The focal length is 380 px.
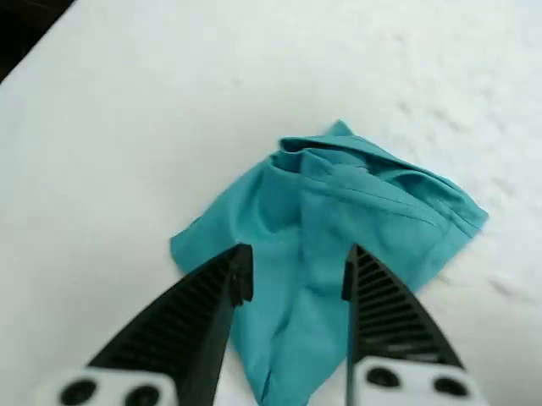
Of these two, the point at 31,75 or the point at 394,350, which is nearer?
the point at 394,350

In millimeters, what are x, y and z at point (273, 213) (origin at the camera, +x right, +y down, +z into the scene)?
(2, 7, 254)

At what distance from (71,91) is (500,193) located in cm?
32.8

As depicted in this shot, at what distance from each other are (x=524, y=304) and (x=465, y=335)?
41mm

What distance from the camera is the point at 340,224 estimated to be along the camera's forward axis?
0.769 feet

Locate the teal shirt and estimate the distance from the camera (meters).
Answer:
(356, 211), 0.229 meters

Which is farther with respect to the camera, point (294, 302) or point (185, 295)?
point (294, 302)

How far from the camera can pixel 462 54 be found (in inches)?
9.94

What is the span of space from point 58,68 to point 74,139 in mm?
62

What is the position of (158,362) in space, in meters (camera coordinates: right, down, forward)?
(-0.024, 0.034, 0.083)

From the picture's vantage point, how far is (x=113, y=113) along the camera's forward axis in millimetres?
305

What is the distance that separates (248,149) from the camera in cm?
28.1

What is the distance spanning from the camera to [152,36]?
29.9cm

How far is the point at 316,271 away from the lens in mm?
248

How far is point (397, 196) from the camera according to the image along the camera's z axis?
0.22m

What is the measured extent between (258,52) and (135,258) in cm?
18.2

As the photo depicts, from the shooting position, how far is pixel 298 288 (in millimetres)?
256

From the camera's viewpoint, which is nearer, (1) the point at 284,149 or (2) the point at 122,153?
(1) the point at 284,149
